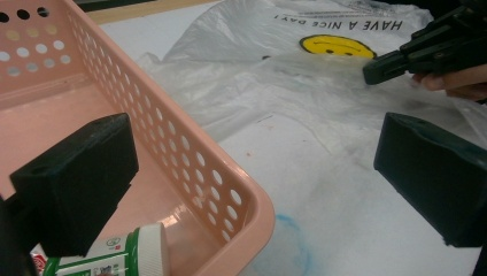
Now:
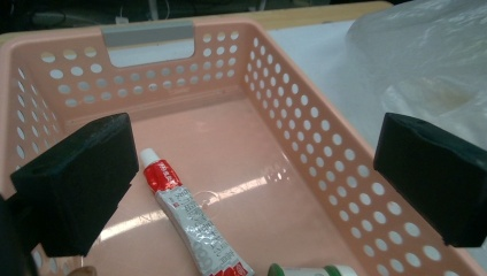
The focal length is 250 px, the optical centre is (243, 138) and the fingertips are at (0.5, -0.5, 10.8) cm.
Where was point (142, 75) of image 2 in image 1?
out of view
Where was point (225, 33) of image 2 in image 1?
[29, 10]
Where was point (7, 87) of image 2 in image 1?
out of view
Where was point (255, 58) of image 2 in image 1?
[82, 39]
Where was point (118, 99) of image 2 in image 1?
out of view
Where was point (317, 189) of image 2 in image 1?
[163, 164]
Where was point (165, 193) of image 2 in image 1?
out of view
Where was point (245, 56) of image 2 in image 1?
[73, 38]
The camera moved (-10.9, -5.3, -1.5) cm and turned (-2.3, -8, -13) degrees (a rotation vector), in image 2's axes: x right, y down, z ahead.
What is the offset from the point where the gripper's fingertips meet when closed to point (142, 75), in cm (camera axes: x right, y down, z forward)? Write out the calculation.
Match in image 1: out of view, so can't triangulate
Depth by eye ≈ 24.3 cm
Right of the camera = (x − centre x) × depth ÷ focal length = (142 − 243) × 24.3 ÷ 250 = -9.8 cm
Down from the camera = (y − centre y) × depth ÷ focal length = (75 − 138) × 24.3 ÷ 250 = -6.1 cm
From the fingertips = (right, down, depth) − fingertips = (-9.8, -6.1, 24.3) − (0.5, -0.5, 10.8) = (-10.3, -5.6, 13.5) cm
Between the fingers? no
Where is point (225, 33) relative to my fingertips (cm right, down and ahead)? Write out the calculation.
Match in image 1: (29, 10)
Lens distortion: small
Without the rotation = (29, 10) rotated by (2.3, 8, 13) degrees = (110, -29)
Shift in x = 110 − 225 = -115 px
Pixels from centre = 110 − 243 = -133 px
Depth = (focal length × move right − pixels from centre × move ahead) ÷ shift = (250 × (-10.9) − (-133) × (-1.5)) ÷ (-115) = (-2725 − 199.5) ÷ (-115) = -2924.5 ÷ (-115) = 25.4 cm
Right of the camera = (x − centre x) × depth ÷ focal length = (225 − 243) × 25.4 ÷ 250 = -1.8 cm
Down from the camera = (y − centre y) × depth ÷ focal length = (33 − 138) × 25.4 ÷ 250 = -10.7 cm
From the fingertips = (right, down, depth) − fingertips = (-1.8, -10.7, 25.4) − (0.5, -0.5, 10.8) = (-2.3, -10.2, 14.6) cm
Between the fingers? no
